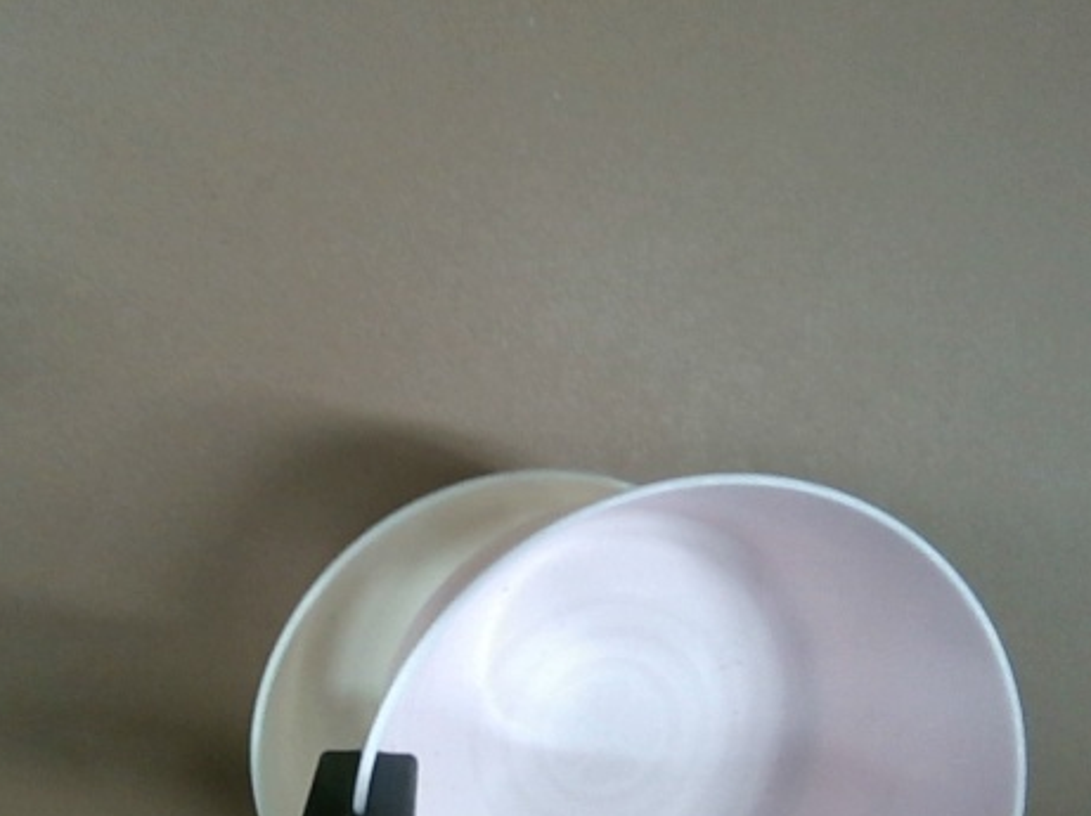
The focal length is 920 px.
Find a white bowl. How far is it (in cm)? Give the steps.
Position in the image: (346, 642)
Edge pixels: (252, 761), (530, 471)
Span in the image = √((530 − 252)² + (761 − 471)²) = 402 px
True span ≈ 9.6 cm
Distance = focal length × true span ÷ span in the image = 920 × 9.6 ÷ 402 = 22.0 cm
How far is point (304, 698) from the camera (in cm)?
21.9
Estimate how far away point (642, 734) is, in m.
0.20
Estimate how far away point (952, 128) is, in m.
0.23
